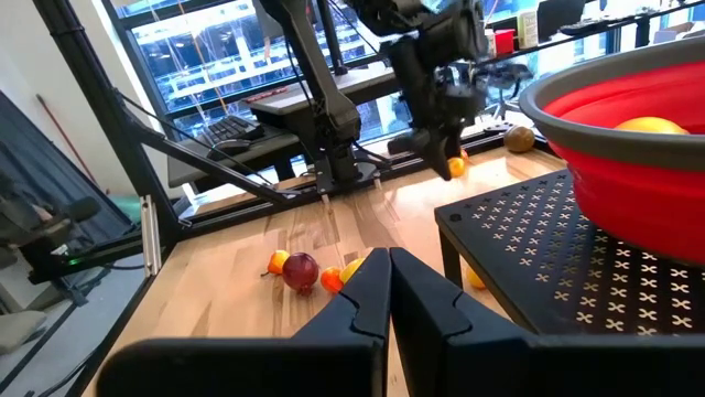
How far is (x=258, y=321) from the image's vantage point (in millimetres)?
432

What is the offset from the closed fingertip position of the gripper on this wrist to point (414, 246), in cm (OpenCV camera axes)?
(6.8, 4.7, 38.6)

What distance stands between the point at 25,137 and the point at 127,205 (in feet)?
3.431

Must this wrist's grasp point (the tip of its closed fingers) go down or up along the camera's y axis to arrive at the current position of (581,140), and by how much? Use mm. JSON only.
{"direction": "up", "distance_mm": 45}

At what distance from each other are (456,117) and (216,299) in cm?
42.3

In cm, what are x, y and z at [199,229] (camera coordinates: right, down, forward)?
(-31.7, 6.1, 71.2)

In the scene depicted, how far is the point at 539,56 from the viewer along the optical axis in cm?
316.8

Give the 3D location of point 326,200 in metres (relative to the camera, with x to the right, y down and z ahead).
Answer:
(-0.061, 0.001, 0.694)

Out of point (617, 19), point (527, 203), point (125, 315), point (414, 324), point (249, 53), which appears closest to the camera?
point (414, 324)

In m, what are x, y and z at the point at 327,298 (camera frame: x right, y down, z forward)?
(-0.037, 0.122, 0.440)

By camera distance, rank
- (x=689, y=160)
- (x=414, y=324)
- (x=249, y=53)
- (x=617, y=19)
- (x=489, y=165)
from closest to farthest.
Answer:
(x=414, y=324), (x=689, y=160), (x=489, y=165), (x=617, y=19), (x=249, y=53)

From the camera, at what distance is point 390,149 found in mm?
499

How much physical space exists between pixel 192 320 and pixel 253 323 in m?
0.100

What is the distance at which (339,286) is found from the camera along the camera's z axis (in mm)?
432

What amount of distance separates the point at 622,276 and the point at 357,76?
1.126 metres

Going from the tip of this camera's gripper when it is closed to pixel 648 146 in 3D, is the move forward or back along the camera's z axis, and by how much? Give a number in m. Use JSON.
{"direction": "forward", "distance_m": 0.025}

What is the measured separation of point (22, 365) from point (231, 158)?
73.49 inches

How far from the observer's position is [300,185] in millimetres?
780

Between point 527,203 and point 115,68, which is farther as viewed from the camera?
point 115,68

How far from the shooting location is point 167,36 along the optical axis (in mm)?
3263

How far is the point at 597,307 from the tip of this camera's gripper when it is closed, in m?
0.123

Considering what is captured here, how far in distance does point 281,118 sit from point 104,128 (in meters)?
0.491

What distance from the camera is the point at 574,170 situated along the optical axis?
194 millimetres

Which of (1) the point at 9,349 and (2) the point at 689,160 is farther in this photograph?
(1) the point at 9,349

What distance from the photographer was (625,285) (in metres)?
0.176

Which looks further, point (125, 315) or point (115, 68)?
point (115, 68)

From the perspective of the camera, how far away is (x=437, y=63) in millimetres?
466
